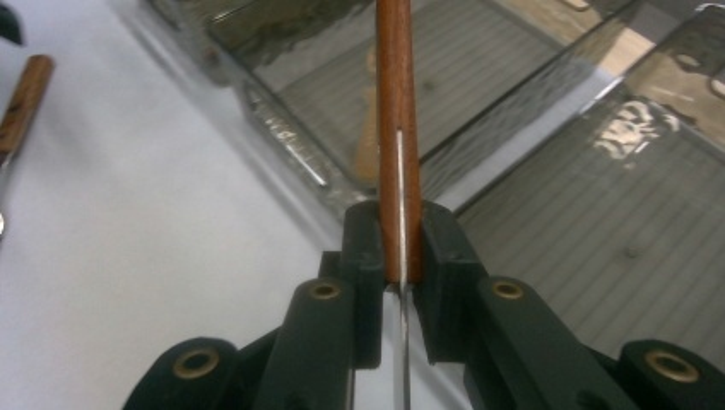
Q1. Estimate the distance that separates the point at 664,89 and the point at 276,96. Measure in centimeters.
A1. 29.0 cm

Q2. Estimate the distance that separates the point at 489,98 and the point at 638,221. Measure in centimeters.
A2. 13.5 cm

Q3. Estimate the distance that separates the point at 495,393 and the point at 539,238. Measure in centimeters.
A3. 20.0 cm

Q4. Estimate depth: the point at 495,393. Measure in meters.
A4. 0.063 m

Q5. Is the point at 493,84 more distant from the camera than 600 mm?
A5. no

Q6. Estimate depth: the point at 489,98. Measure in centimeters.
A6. 29.3 cm

